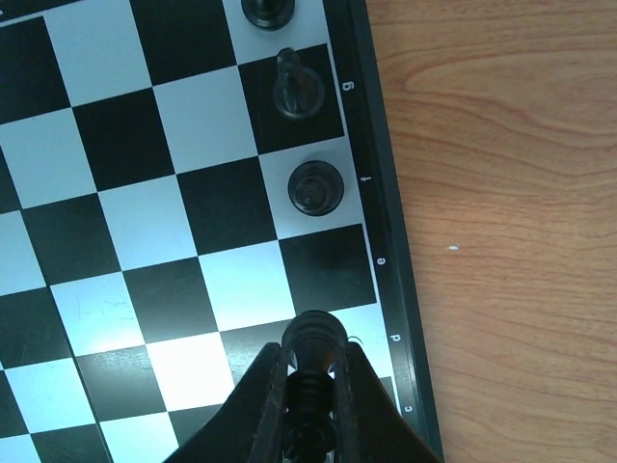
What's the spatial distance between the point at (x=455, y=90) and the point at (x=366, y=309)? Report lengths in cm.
approximately 9.0 cm
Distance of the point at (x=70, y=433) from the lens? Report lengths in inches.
approximately 6.4 in
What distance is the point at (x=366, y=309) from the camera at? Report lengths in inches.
approximately 5.7 in
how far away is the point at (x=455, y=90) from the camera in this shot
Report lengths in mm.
approximately 143 mm
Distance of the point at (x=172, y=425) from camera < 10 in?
yes
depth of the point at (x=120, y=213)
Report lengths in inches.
approximately 5.6 in
